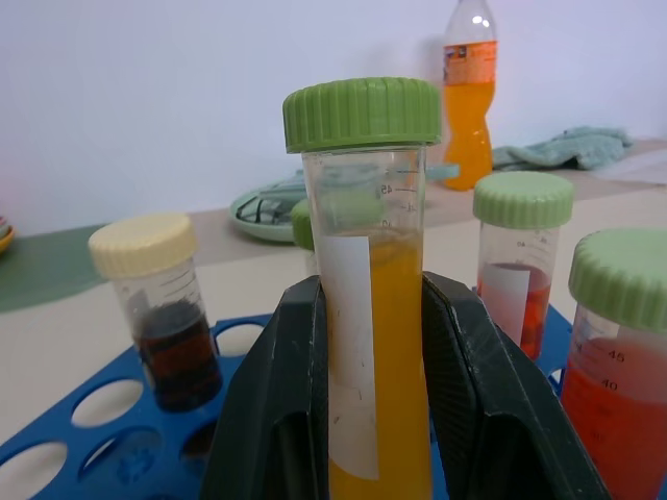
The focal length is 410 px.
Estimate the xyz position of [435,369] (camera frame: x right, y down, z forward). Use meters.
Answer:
(0.021, 0.024, 0.083)

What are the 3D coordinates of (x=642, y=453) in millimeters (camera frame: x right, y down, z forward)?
(82, 54, 109)

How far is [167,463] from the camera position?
5.56 inches

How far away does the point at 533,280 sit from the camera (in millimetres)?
152

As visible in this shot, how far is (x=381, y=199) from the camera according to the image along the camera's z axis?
0.273ft

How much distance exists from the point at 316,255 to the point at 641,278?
73mm

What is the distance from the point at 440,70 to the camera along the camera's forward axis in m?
0.553

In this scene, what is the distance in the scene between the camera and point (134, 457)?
0.146m

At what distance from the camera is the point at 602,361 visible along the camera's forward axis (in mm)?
103

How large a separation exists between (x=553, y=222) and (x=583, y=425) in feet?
0.215

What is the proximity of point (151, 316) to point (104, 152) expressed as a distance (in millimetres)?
448

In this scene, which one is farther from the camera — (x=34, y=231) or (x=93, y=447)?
(x=34, y=231)

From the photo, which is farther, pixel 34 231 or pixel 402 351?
pixel 34 231

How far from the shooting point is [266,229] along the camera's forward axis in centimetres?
42.6

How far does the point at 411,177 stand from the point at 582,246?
5.5 cm

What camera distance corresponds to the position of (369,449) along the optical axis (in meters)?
0.093

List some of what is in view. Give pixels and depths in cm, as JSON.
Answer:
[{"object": "cream cap", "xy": [144, 245], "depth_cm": 13.9}]

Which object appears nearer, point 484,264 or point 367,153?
point 367,153
